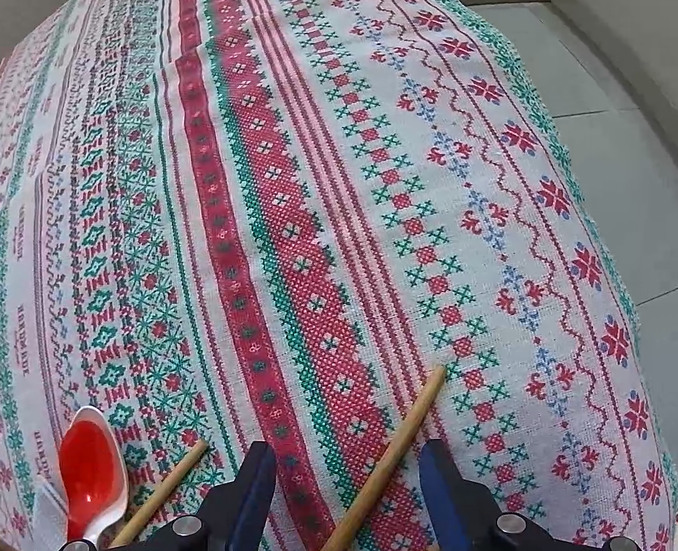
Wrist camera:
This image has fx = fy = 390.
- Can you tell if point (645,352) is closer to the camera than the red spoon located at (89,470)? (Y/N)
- N.
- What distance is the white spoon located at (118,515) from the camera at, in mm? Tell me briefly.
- Looks like 122 millimeters.
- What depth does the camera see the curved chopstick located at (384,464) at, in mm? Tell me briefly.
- Roughly 116 millimeters from the viewpoint.
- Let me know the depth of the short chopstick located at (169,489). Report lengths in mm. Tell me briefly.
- 126 millimeters.
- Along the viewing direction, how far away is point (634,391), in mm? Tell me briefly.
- It's 109 millimeters away.
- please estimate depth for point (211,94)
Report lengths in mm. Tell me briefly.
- The depth is 179 millimeters.
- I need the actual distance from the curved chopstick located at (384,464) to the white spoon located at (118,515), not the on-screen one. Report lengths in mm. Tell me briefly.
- ~115 millimeters
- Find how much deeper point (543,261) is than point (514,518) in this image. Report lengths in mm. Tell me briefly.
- 57 millimeters, approximately.
